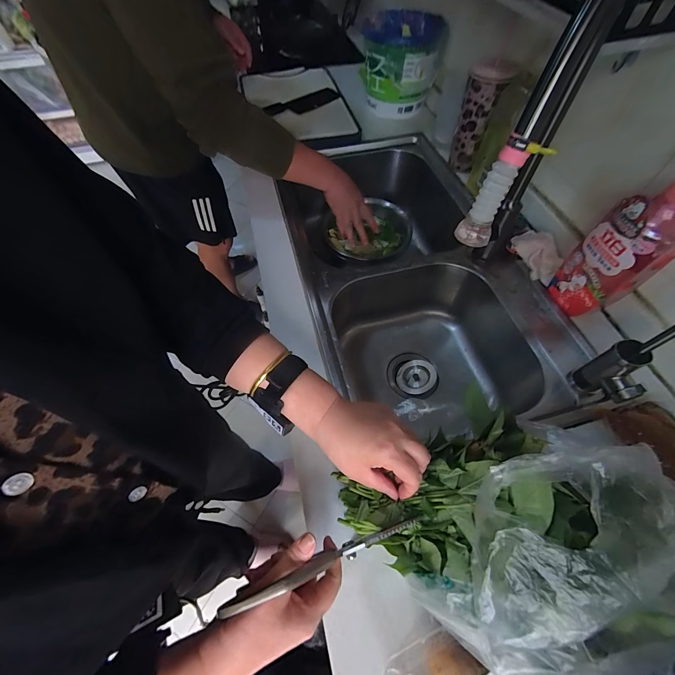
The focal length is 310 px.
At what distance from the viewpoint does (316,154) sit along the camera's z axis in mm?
652

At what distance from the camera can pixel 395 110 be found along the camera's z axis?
0.885 meters

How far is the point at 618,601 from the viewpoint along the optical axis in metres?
0.221

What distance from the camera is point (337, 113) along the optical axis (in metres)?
0.888

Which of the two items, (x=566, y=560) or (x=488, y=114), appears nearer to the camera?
(x=566, y=560)

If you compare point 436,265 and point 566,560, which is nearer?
point 566,560

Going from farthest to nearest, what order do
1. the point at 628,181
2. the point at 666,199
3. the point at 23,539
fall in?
1. the point at 628,181
2. the point at 666,199
3. the point at 23,539

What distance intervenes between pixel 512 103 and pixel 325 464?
0.739 m

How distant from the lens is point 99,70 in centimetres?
59.2

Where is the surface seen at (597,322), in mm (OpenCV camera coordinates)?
(470, -27, 562)

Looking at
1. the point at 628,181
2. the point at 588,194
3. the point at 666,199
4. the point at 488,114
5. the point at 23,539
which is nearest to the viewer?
the point at 23,539

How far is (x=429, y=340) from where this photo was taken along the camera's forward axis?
0.716m

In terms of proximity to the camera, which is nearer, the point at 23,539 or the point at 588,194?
the point at 23,539

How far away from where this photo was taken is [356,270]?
64.3cm

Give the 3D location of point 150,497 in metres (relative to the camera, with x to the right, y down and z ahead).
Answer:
(-0.142, 0.122, 0.236)

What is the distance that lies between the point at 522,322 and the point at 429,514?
391mm

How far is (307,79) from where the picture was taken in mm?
1027

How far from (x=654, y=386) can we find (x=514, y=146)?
0.453 m

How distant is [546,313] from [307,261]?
452 mm

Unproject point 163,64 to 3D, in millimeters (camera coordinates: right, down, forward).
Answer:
(-281, -442, 504)

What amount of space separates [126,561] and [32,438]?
3.86 inches

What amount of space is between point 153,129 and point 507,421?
0.934 m

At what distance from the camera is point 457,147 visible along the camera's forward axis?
731 mm
